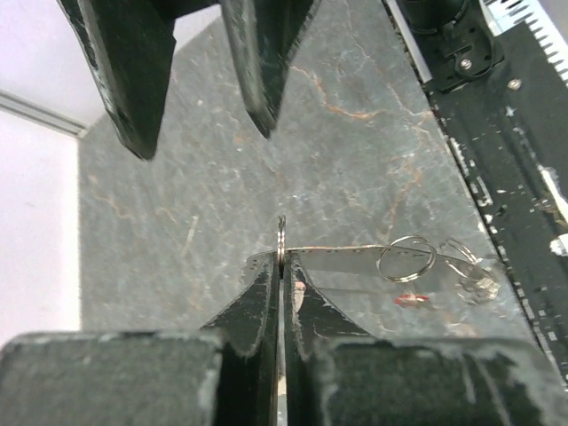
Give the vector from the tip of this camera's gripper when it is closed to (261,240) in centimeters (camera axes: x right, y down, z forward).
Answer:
(-3.0, 1.9, 37.3)

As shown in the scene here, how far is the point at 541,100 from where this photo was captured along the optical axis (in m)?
0.366

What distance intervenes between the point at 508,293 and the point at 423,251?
8.6cm

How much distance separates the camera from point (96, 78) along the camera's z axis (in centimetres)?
12.1

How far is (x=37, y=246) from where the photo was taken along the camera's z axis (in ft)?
2.455

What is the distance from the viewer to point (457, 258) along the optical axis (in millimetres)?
382

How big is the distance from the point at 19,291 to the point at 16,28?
1.526ft

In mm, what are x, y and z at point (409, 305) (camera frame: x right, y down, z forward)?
(131, 97, 399)

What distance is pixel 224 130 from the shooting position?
61.2 cm

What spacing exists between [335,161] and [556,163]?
9.08 inches

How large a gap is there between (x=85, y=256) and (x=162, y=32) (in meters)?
0.716

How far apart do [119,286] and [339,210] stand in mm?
436

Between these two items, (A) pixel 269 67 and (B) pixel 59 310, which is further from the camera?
(B) pixel 59 310

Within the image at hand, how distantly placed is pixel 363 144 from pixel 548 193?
0.201m

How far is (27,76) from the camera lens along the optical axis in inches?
30.09

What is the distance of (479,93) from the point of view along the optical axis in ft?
1.317

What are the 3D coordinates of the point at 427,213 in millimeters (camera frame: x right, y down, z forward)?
(153, 0, 408)

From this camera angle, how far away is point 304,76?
543mm

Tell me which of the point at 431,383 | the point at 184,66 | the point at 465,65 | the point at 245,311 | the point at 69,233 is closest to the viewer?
the point at 431,383

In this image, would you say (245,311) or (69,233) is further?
(69,233)

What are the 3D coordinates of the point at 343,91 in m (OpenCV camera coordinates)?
(0.078, -0.158, 0.500)

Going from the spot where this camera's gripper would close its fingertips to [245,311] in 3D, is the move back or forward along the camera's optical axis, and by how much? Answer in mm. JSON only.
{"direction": "back", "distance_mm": 58}

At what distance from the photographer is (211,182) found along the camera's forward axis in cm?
60.2

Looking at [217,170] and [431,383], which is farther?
[217,170]

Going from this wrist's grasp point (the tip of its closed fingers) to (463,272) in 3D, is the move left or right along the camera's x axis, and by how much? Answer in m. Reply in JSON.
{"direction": "right", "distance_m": 0.179}

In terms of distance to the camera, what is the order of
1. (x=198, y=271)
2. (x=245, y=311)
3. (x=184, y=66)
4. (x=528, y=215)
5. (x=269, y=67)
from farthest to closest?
(x=184, y=66)
(x=198, y=271)
(x=528, y=215)
(x=269, y=67)
(x=245, y=311)

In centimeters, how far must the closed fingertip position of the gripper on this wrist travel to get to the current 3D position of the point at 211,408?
11.6
